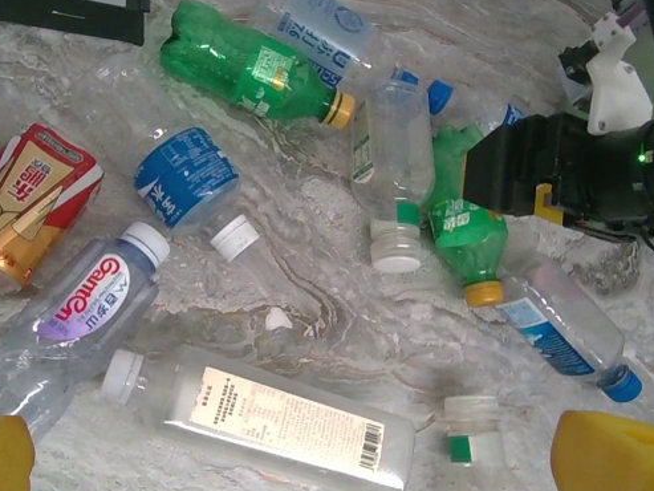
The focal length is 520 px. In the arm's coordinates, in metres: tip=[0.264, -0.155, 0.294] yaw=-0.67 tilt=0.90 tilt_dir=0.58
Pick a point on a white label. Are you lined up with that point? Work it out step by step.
White label: pixel (276, 420)
Going straight down, the gripper lands at: (128, 455)
Gap right in the picture ≈ 0.079 m
Gap up in the picture ≈ 0.021 m
Picture right, in the arm's axes = (cos(yaw), sin(yaw)) = (cos(-0.67), sin(-0.67)) = (0.784, -0.621)
Picture up, in the arm's axes = (-sin(yaw), cos(yaw)) = (0.621, 0.784)
Move = gap right × picture right + gap up × picture up = 0.079 × (0.784, -0.621) + 0.021 × (0.621, 0.784) = (0.075, -0.033) m
Goal = tip + move = (0.264, -0.155) + (0.075, -0.033) = (0.339, -0.188) m
Distance to move = √(0.075² + (-0.033)²) = 0.082 m
Lined up (within 0.02 m)? 0.082 ≥ 0.02, so no
